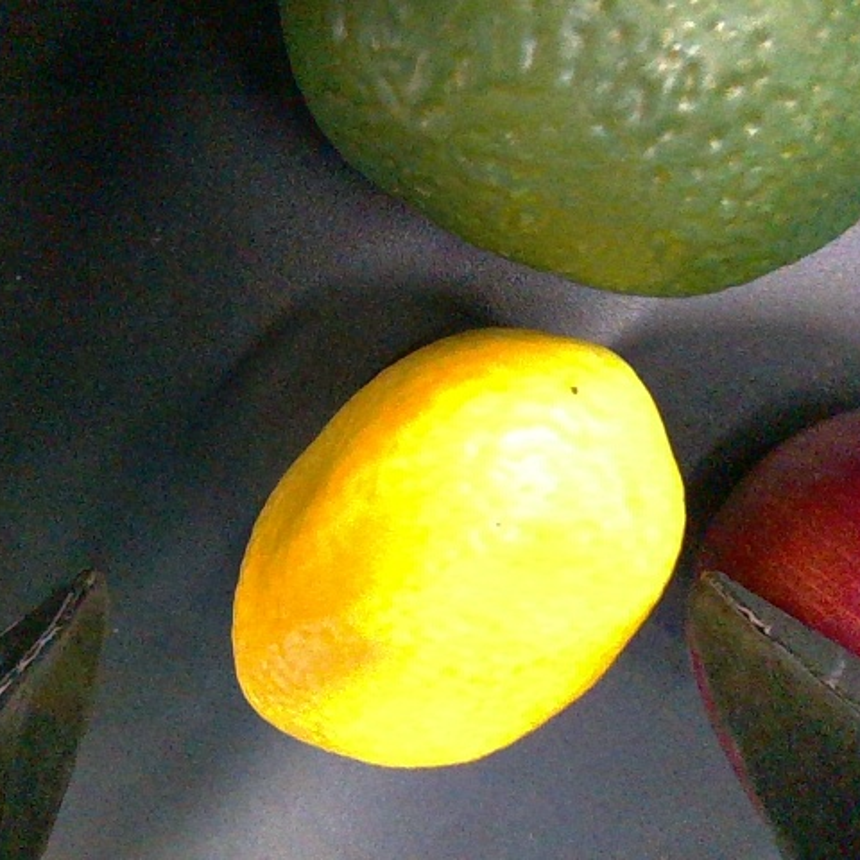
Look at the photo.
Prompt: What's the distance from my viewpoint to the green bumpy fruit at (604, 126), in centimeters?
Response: It's about 7.1 centimeters away.

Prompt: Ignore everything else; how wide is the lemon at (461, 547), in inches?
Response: Something like 3.0 inches.

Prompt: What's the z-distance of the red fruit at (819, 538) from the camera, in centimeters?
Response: It's roughly 9.6 centimeters from the lens.

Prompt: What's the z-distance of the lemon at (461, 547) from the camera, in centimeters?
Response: About 9.4 centimeters from the camera.

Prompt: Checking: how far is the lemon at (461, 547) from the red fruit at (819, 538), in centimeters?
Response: 4.9 centimeters

